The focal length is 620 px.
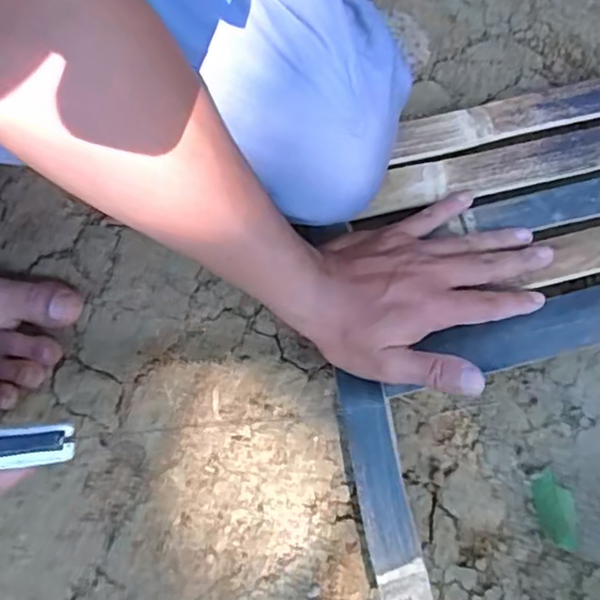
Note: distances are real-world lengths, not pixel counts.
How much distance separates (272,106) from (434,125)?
0.182 meters

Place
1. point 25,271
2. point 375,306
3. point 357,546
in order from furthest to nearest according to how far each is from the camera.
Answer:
point 25,271
point 357,546
point 375,306

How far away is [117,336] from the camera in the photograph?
50.4 centimetres

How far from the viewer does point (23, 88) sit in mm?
240

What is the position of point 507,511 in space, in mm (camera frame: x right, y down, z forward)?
(144, 140, 436)

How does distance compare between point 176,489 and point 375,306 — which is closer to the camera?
point 375,306

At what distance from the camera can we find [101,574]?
47.9 cm

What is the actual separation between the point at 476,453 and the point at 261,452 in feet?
0.498

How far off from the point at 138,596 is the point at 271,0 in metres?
0.394

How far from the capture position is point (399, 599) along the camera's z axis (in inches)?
15.81

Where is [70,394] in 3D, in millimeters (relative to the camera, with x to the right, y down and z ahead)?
(-162, 63, 503)

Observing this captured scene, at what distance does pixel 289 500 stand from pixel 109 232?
0.796ft

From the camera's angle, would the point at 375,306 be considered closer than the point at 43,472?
Yes

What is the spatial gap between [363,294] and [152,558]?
0.229 m

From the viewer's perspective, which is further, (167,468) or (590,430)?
(167,468)

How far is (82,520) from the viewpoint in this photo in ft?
1.592

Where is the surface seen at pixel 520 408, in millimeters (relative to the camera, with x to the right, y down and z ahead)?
(160, 76, 446)

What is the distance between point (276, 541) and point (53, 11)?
0.365 metres

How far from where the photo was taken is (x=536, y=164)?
44.8 centimetres

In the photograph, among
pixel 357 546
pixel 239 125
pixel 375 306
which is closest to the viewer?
pixel 239 125

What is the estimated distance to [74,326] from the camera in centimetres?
50.5

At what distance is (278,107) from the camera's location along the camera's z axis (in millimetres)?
344

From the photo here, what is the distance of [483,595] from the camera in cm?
43.1
